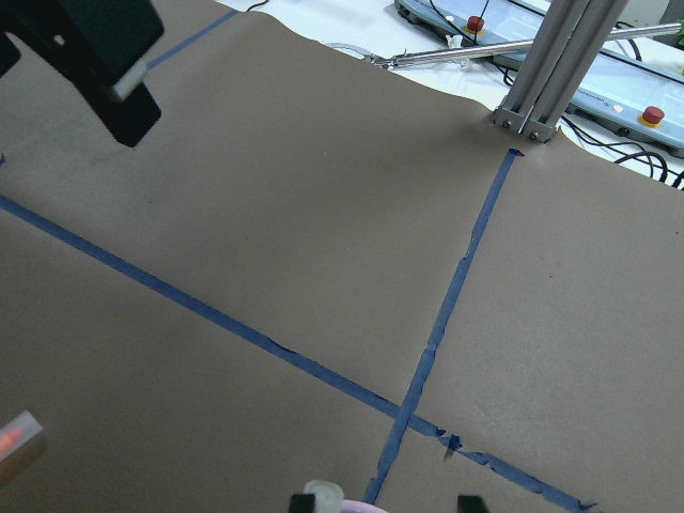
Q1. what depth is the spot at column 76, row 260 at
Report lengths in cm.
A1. The spot at column 76, row 260 sits about 38 centimetres away.

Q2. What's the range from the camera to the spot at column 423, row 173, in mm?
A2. It's about 506 millimetres away.

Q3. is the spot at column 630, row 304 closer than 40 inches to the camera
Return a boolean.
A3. true

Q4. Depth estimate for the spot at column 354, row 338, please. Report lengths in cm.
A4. I'd say 37 centimetres.

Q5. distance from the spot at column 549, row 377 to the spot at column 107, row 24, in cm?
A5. Straight line: 36 centimetres.

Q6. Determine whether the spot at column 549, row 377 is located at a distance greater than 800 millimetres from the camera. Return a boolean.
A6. false

